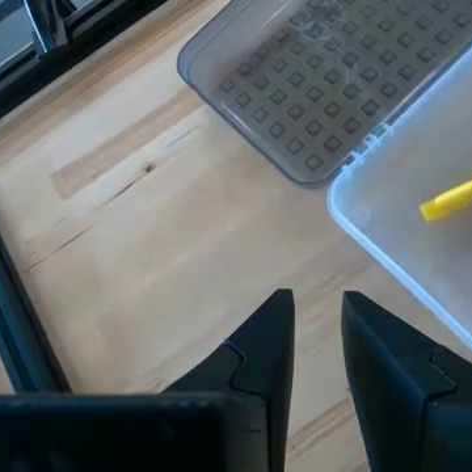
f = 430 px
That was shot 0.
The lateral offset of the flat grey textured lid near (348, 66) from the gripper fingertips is 3.1 centimetres right.
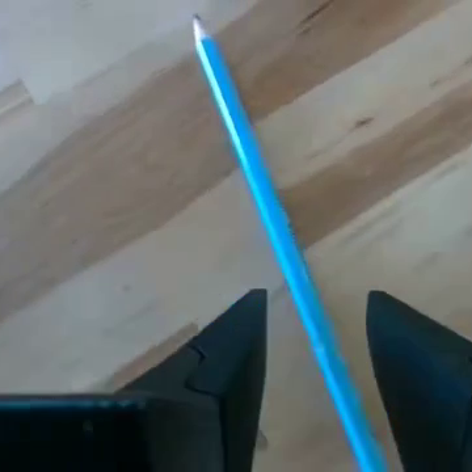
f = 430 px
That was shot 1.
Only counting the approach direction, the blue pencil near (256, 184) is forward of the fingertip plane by 3.8 centimetres.
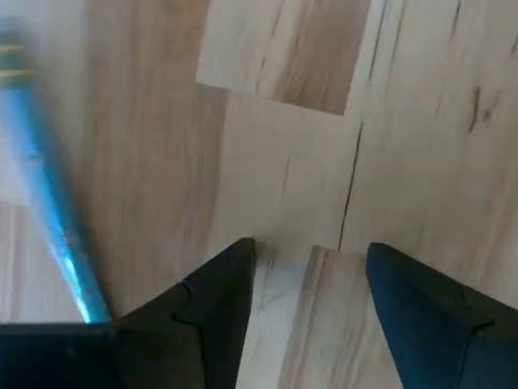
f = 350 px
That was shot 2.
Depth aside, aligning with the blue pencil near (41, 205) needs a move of 7.6 centimetres left and 2.1 centimetres up.
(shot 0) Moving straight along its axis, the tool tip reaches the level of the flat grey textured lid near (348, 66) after 20.6 centimetres.
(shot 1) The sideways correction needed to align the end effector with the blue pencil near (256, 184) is 1.9 centimetres left.
